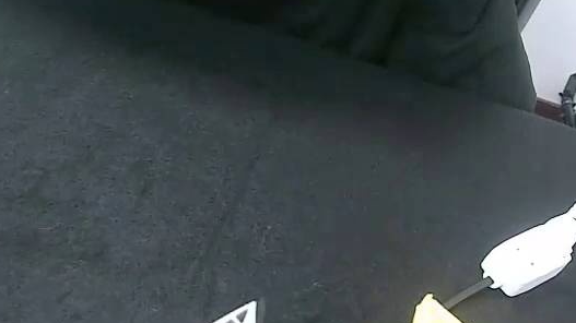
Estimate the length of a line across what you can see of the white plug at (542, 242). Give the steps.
Actual span ≈ 3.0 cm
Opposite edges: (533, 227), (559, 271)
Apparent span = √((559 - 533)² + (271 - 227)²) = 51 px
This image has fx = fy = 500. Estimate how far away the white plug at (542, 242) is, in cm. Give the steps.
Distance from the camera = focal length × actual span / apparent span = 500 × 3.0 / 51 = 29.4 cm
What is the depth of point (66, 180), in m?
0.293
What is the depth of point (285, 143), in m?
0.347
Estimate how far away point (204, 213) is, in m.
0.297
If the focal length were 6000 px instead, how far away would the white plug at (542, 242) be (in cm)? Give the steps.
Distance from the camera = focal length × actual span / apparent span = 6000 × 3.0 / 51 = 352.9 cm
